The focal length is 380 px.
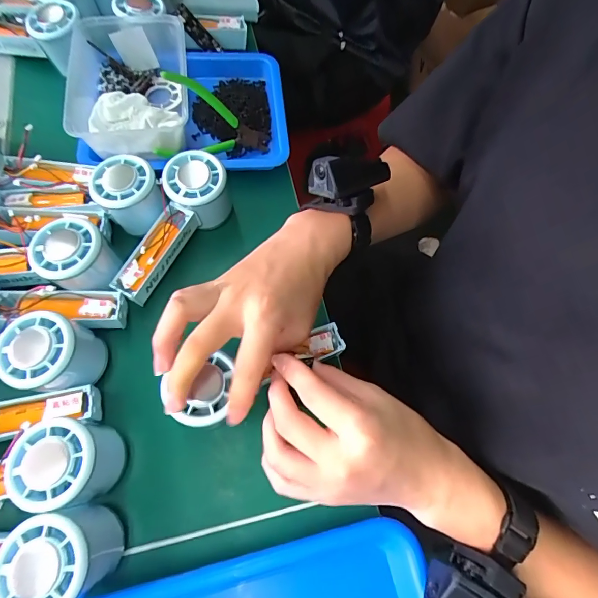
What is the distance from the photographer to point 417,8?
0.647 meters

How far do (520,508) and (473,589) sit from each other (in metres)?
0.064

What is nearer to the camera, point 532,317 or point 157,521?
point 532,317

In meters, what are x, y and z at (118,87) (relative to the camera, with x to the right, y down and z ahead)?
(-0.209, -0.244, 0.442)

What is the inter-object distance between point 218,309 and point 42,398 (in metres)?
0.164

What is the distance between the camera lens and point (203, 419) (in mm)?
276

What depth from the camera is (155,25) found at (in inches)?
17.15

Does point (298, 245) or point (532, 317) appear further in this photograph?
point (298, 245)

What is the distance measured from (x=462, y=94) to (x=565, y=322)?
0.195 metres

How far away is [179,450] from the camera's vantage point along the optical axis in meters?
0.321

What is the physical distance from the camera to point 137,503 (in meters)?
0.304

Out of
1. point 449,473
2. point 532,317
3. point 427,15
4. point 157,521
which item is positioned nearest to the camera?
point 532,317

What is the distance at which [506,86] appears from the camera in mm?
255

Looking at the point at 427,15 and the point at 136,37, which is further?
the point at 427,15

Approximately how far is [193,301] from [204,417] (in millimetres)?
86

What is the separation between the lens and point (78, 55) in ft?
1.361

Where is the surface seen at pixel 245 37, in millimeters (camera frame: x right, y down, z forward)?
(-71, -346, 506)

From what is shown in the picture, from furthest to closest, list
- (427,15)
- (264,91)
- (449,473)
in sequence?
(427,15), (264,91), (449,473)

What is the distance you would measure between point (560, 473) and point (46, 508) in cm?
31.9

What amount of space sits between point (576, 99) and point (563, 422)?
0.179m

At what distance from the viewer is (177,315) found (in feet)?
0.834

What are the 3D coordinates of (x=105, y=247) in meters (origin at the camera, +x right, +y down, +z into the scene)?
(-0.172, -0.045, 0.340)

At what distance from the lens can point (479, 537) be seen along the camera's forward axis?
0.866 feet
